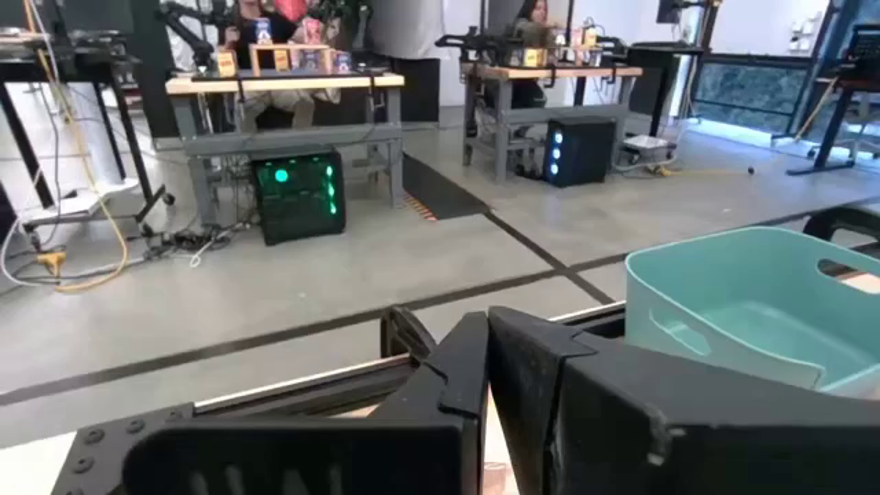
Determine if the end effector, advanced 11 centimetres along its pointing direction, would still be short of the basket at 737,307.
Yes.
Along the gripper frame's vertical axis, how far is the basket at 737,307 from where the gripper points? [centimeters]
You'd move 13.5 centimetres down.
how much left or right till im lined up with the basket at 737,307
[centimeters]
Maybe 26.5 centimetres right.
